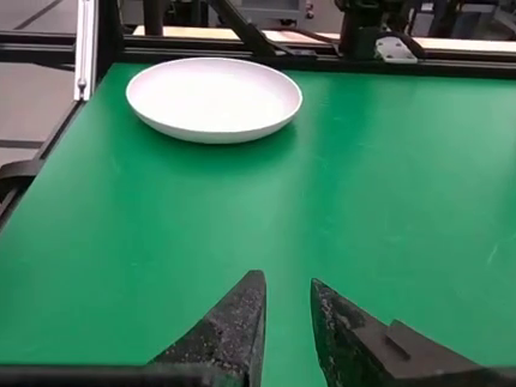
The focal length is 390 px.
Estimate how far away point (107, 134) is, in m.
0.393
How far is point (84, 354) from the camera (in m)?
0.222
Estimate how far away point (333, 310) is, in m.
0.084
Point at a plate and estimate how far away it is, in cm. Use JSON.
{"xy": [214, 101], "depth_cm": 44.7}
